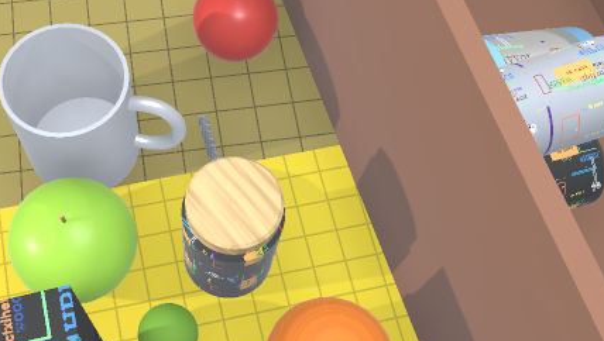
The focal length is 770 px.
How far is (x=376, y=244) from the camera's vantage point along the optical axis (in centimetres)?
56.3

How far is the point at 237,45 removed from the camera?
0.567 m

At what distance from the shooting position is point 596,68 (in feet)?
1.403

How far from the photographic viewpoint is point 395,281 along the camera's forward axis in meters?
0.551

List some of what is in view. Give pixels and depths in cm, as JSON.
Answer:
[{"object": "ball", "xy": [168, 333], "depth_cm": 47.9}, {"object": "jar", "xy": [232, 226], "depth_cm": 43.5}]

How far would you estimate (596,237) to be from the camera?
1.915 feet

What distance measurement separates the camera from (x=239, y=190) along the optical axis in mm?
444
